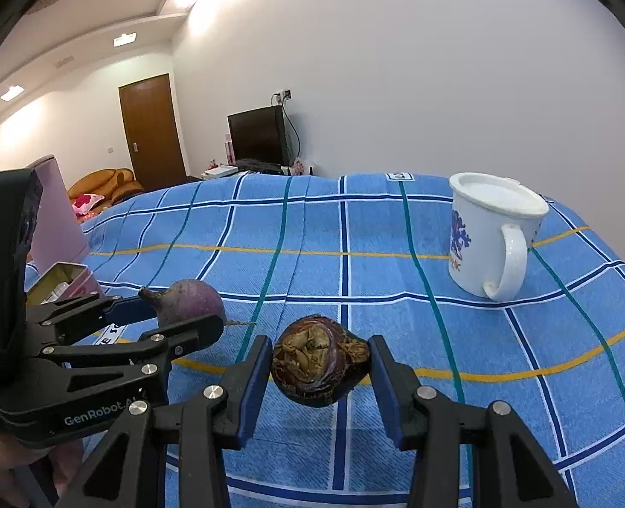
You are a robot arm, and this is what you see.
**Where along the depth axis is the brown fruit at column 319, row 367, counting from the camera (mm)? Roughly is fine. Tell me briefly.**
About 98 millimeters.

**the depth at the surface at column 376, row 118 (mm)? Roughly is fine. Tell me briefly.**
Approximately 1217 millimeters.

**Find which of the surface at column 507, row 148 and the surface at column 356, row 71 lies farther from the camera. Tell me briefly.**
The surface at column 356, row 71 is more distant.

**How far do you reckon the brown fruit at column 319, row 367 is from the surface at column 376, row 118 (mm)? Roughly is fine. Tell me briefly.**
Around 1393 millimeters, point to point.

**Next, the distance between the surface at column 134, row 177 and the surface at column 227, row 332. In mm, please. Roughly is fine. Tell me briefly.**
4136 millimeters or so.

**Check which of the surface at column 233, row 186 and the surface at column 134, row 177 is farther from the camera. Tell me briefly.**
Farther: the surface at column 134, row 177

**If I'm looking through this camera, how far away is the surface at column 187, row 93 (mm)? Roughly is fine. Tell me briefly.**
I'd say 2929 millimeters.

